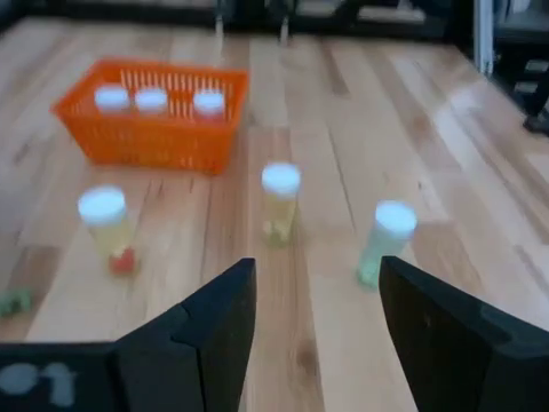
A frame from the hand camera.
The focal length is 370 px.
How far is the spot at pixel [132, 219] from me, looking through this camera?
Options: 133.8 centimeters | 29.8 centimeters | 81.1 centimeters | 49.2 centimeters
29.8 centimeters
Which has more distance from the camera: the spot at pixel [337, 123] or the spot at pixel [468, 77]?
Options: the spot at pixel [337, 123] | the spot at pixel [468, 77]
the spot at pixel [468, 77]
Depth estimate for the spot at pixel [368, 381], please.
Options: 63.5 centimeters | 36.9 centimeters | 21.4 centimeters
21.4 centimeters
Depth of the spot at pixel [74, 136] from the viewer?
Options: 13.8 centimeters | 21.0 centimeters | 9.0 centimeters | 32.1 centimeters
32.1 centimeters
